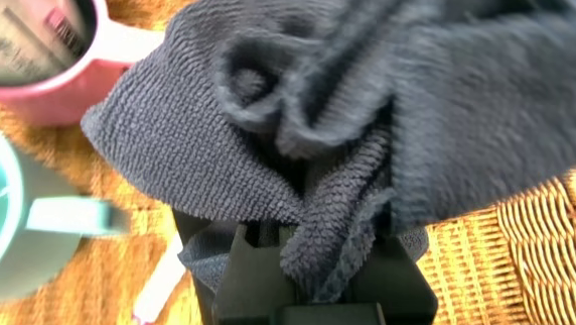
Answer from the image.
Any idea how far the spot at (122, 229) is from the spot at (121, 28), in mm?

107 millimeters

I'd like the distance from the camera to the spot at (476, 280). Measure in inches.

8.9 inches

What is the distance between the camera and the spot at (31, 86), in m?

0.148 meters

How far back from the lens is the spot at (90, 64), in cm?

15.6 centimeters

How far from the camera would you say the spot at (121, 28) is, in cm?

16.8 centimeters

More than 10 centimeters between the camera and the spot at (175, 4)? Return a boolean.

true

